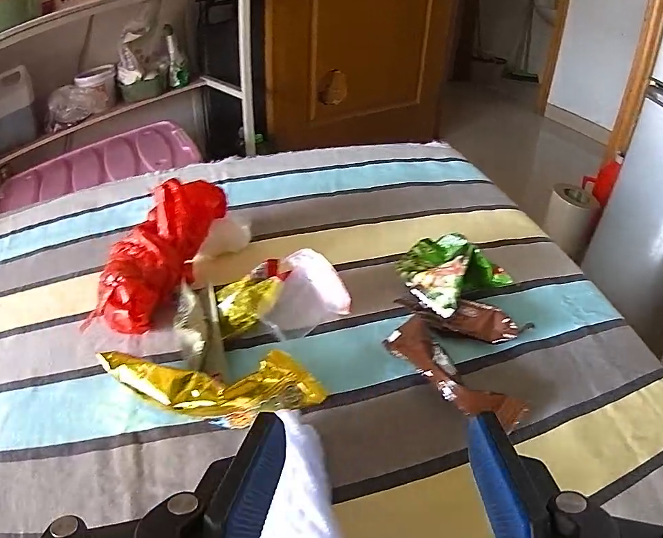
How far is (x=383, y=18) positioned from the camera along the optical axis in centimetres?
123.9

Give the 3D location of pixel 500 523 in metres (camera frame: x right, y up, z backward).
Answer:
(0.036, -0.056, -0.076)

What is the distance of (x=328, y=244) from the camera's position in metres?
0.320

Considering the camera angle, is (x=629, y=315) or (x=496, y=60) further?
(x=496, y=60)

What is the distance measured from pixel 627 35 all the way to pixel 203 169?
2.436m

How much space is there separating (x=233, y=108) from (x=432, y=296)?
113.8 cm

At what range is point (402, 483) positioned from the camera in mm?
177

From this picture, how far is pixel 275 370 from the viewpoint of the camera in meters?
0.203

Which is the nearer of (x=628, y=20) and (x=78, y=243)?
(x=78, y=243)

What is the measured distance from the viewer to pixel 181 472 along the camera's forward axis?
0.589ft

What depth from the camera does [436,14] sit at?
1.343 m

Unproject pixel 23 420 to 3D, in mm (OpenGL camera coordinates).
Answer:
(-190, -83, -194)

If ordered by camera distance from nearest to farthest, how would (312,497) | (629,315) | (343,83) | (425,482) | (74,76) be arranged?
1. (312,497)
2. (425,482)
3. (629,315)
4. (74,76)
5. (343,83)

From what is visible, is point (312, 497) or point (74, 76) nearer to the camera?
point (312, 497)

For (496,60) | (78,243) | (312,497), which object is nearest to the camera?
(312,497)

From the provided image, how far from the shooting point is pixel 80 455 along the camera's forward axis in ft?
0.596

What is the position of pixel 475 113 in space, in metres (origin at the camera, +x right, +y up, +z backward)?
(0.787, 0.901, -2.186)

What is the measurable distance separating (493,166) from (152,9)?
1.384 metres

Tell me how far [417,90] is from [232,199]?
1.380 metres

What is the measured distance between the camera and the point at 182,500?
73mm

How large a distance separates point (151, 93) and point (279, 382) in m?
1.162

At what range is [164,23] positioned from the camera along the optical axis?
3.535 ft

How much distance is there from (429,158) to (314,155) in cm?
12.4
